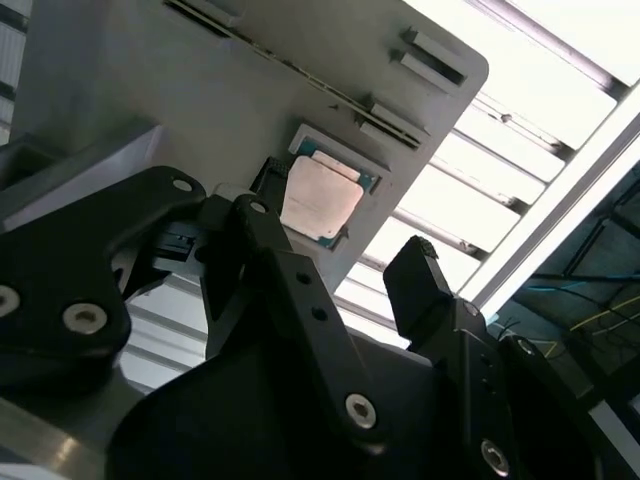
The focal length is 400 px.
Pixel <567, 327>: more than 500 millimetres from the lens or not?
Yes

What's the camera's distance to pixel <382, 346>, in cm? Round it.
9

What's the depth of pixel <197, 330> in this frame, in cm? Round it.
30

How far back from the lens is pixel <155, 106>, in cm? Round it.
22

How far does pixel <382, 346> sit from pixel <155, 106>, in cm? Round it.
19

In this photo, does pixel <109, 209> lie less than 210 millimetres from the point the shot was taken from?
Yes

